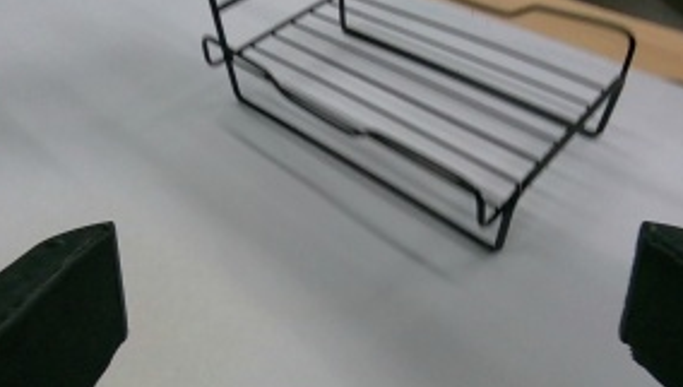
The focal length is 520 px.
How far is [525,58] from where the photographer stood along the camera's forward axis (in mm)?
361

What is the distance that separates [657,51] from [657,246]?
361 mm

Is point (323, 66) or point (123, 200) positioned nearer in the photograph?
point (123, 200)

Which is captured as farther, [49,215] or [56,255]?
[49,215]

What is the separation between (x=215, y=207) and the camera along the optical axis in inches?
11.25

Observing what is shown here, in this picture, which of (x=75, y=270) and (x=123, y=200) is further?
(x=123, y=200)

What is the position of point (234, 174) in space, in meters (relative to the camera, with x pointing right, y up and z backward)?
(-0.063, 0.011, -0.304)

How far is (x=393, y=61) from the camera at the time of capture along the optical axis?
0.369 meters

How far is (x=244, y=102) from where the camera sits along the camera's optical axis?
34.6 centimetres

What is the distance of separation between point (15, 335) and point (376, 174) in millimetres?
244

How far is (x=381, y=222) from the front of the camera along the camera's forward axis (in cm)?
27.2

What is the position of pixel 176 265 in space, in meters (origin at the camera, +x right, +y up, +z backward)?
(-0.083, -0.037, -0.261)

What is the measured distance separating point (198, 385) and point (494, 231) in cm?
15.7

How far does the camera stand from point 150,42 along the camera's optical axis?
1.348 feet

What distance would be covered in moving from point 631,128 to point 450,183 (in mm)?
116

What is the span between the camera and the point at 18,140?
0.337 metres

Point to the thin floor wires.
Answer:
(429, 97)

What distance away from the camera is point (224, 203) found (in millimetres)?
288
